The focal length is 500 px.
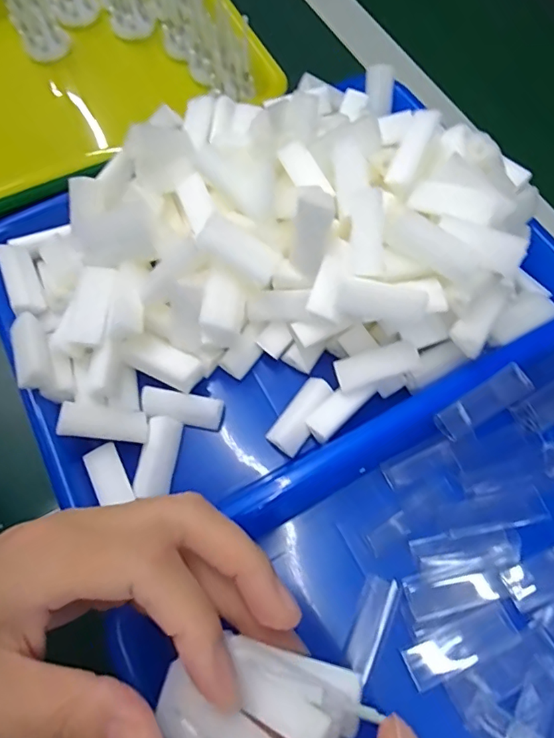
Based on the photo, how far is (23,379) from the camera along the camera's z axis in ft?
0.901

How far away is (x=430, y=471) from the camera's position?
287 mm

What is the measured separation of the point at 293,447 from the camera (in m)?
0.294

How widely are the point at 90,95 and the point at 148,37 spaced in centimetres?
7.8

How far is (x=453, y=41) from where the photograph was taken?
5.459 feet

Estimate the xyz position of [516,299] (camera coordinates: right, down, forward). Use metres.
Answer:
(0.151, -0.044, 0.313)

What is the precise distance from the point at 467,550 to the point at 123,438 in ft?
0.643

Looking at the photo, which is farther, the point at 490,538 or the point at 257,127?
the point at 257,127

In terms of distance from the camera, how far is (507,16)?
1557 millimetres

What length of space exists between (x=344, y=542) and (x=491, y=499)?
83 millimetres

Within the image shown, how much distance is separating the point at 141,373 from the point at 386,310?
0.487 ft

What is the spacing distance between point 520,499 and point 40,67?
493 mm

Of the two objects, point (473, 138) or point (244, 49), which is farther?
point (244, 49)

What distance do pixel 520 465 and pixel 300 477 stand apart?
12.4cm

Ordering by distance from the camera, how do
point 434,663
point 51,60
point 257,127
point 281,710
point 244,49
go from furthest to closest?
1. point 51,60
2. point 244,49
3. point 257,127
4. point 434,663
5. point 281,710

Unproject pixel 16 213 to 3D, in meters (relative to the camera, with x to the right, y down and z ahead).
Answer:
(-0.174, -0.104, 0.334)

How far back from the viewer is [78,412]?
0.281 m

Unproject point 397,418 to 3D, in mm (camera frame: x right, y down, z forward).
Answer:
(66, 27, 276)

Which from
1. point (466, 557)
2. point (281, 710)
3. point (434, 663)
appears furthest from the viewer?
point (466, 557)

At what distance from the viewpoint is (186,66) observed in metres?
0.415

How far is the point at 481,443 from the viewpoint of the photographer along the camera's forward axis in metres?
0.289

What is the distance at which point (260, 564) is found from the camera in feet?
0.596
